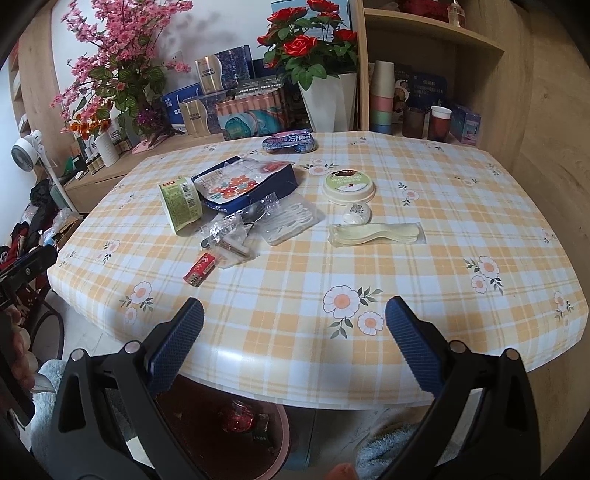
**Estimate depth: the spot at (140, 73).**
662 mm

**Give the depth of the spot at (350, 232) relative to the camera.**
282 mm

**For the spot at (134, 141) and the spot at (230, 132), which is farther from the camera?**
the spot at (134, 141)

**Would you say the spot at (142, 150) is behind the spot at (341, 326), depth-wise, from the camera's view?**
yep

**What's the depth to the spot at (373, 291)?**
233 mm

